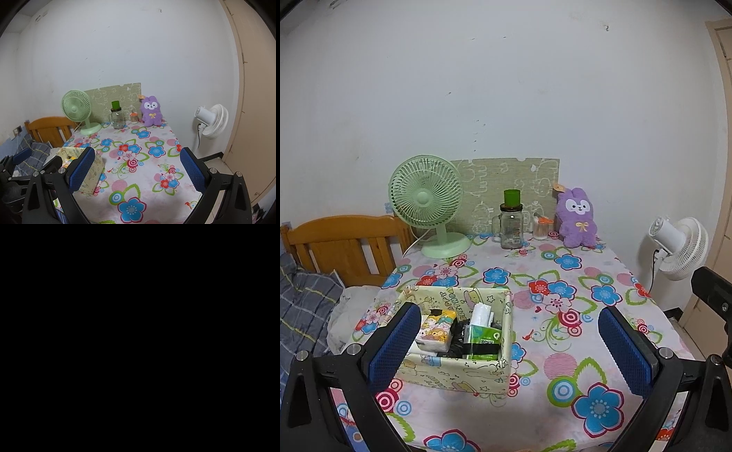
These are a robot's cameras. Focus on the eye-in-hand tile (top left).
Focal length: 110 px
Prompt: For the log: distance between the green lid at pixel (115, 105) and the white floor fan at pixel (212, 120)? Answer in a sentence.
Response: A straight line from the green lid at pixel (115, 105) to the white floor fan at pixel (212, 120) would be 27.6 inches long.

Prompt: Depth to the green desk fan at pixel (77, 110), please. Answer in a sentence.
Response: The green desk fan at pixel (77, 110) lies at roughly 22.6 inches from the camera.

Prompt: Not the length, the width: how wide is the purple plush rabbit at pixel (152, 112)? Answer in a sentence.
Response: The width of the purple plush rabbit at pixel (152, 112) is 4.9 inches.

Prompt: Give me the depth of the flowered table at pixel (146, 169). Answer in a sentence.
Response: Relative to the camera, the flowered table at pixel (146, 169) sits at a depth of 14.9 inches.

